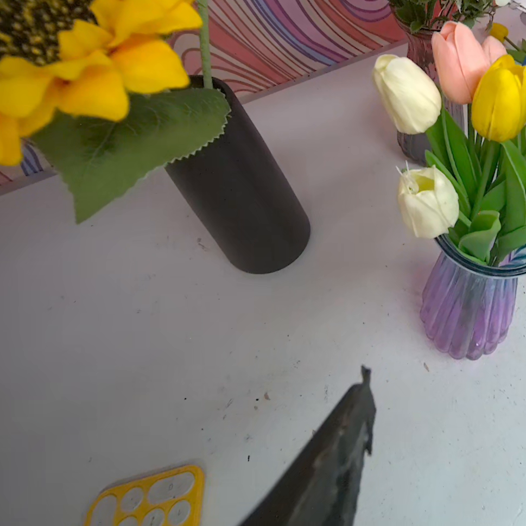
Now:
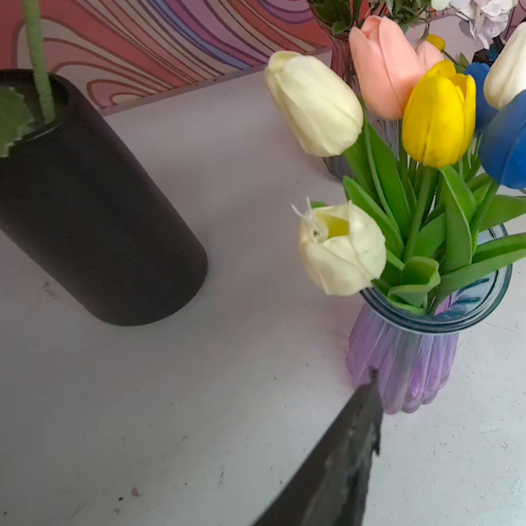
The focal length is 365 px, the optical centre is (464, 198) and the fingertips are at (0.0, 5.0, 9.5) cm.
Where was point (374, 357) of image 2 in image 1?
[444, 307]
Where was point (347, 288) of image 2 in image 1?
[431, 231]
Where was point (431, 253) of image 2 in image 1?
[494, 210]
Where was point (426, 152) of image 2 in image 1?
[491, 129]
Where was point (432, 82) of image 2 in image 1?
[496, 73]
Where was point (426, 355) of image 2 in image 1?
[487, 308]
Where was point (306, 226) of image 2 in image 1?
[404, 182]
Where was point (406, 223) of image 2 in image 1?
[473, 190]
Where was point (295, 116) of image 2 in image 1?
[393, 103]
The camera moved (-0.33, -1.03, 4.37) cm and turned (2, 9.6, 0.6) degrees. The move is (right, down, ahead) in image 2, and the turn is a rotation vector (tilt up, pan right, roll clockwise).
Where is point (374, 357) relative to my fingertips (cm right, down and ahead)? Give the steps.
In image 1: (444, 307)
Lens distortion: small
With the camera's turn undone = (444, 307) rotated by (-2, -9.6, -0.6) degrees = (382, 324)
Shift in y = 324 - 357 = -33 px
Pixels from centre = 324 - 198 = 126 px
Depth = (focal length * move down - pixels from centre * move ahead) / shift = (365 * (-1.03) - 126 * 4.37) / (-33) = (-375.95 - 550.62) / (-33) = -926.57 / (-33) = 28.1 cm
Right of the camera ~ -7.0 cm
Down from the camera ~ 11.5 cm
From the fingertips = (right, down, depth) - fingertips = (-7.0, 11.5, 28.1) - (0.0, 5.0, 9.5) = (-7.0, 6.5, 18.6) cm
Would closing now pinch that exact spot? no
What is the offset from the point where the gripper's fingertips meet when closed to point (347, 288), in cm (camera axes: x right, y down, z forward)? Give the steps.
In image 1: (431, 231)
Lens distortion: small
With the camera's turn undone = (431, 231) rotated by (-2, -9.6, -0.6) degrees = (368, 246)
Shift in y = 246 - 288 = -42 px
Pixels from centre = 246 - 198 = 48 px
Depth = (focal length * move down - pixels from centre * move ahead) / shift = (365 * (-1.03) - 48 * 4.37) / (-42) = (-375.95 - 209.76) / (-42) = -585.71 / (-42) = 13.9 cm
Right of the camera ~ -4.5 cm
Down from the camera ~ 3.2 cm
From the fingertips = (right, down, depth) - fingertips = (-4.5, 3.2, 13.9) - (0.0, 5.0, 9.5) = (-4.5, -1.8, 4.4) cm
Would closing now pinch that exact spot? no
